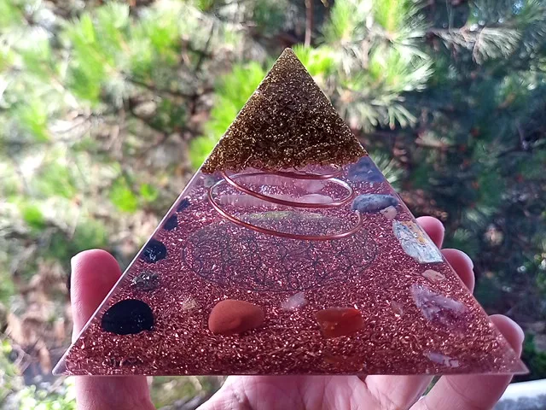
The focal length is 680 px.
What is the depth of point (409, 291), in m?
0.203
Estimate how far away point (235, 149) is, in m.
0.228
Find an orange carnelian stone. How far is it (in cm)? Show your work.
Position in the image: (235, 317)
Edge pixels: (208, 320), (263, 313)
Size in pixels = √((263 − 208)² + (320 − 313)²) = 55 px
True size ≈ 1.6 cm
Depth = focal length × true size / size in pixels = 680 × 1.6 / 55 = 19.8 cm
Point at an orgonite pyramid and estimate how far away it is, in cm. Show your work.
Position in the image: (287, 265)
Edge pixels: (130, 265), (451, 268)
Size in pixels = √((451 − 130)² + (268 − 265)²) = 321 px
True size ≈ 9.7 cm
Depth = focal length × true size / size in pixels = 680 × 9.7 / 321 = 20.5 cm
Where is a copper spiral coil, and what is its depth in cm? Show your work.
Position in the image: (286, 203)
Edge pixels: (207, 193), (359, 213)
Size in pixels = √((359 − 207)² + (213 − 193)²) = 153 px
True size ≈ 5.1 cm
Depth = focal length × true size / size in pixels = 680 × 5.1 / 153 = 22.7 cm
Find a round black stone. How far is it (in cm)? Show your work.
Position in the image: (128, 318)
Edge pixels: (101, 321), (153, 314)
Size in pixels = √((153 − 101)² + (321 − 314)²) = 52 px
True size ≈ 1.5 cm
Depth = focal length × true size / size in pixels = 680 × 1.5 / 52 = 19.6 cm
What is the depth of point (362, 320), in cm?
19.6
